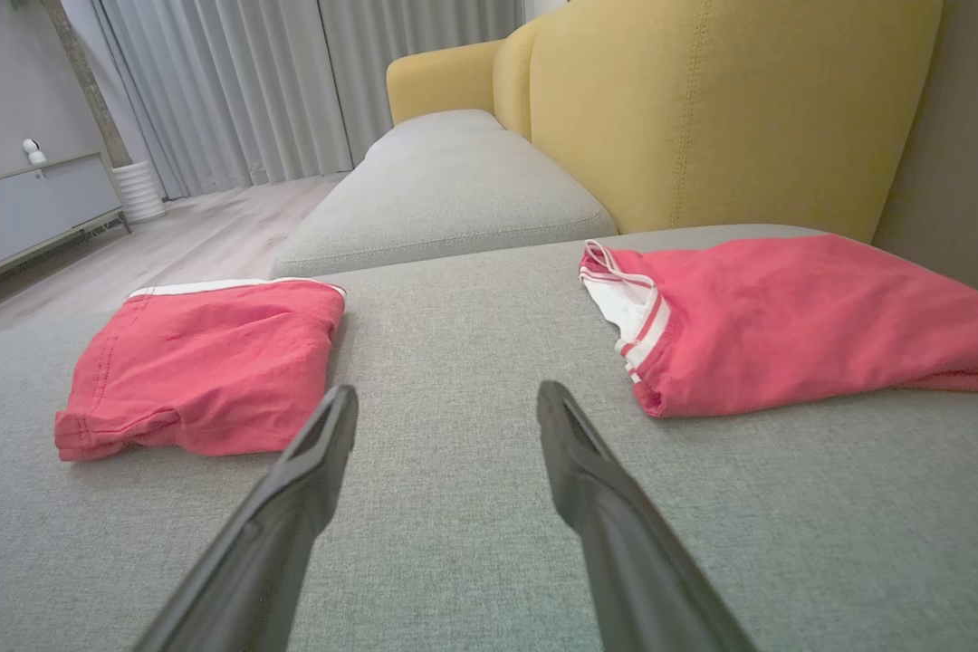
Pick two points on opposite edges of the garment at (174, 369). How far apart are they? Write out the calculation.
Real size ≈ 15.3 cm
Endpoints: (74, 373), (326, 364)
Size in the image = sqrt((326 - 74)^2 + (373 - 364)^2) = 252 px
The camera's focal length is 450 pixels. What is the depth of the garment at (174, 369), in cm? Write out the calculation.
Distance = focal length * real size / size in the image = 450 * 15.3 / 252 = 27.3 cm
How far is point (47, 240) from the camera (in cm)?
227.0
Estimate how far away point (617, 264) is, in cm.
32.1
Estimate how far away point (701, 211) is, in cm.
58.0
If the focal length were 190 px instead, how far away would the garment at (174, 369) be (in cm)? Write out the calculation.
Distance = focal length * real size / size in the image = 190 * 15.3 / 252 = 11.5 cm
